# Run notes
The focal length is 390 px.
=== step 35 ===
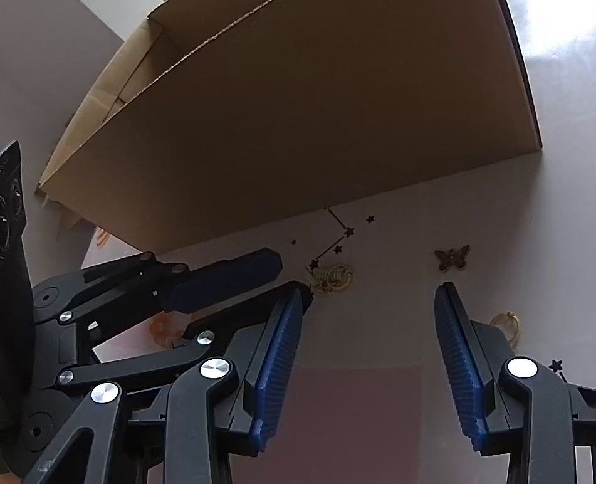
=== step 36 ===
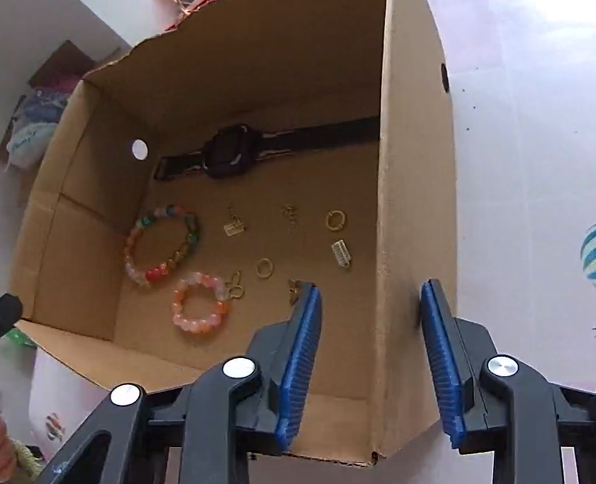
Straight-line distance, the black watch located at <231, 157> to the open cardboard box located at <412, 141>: 18.0 cm.
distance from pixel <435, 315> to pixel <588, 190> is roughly 13.4 cm
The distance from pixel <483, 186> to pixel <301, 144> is 12.8 cm.
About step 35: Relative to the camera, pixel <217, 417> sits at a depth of 7.3 cm.
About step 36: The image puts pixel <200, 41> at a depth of 24.1 cm.
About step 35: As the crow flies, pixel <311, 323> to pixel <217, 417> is 10.9 cm.
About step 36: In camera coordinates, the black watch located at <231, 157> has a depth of 27.8 cm.
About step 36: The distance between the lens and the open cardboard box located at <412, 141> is 12.5 cm.
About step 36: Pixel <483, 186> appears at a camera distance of 18.7 cm.
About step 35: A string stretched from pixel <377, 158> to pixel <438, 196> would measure 3.3 cm.
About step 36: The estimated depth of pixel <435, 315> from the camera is 9.5 cm.
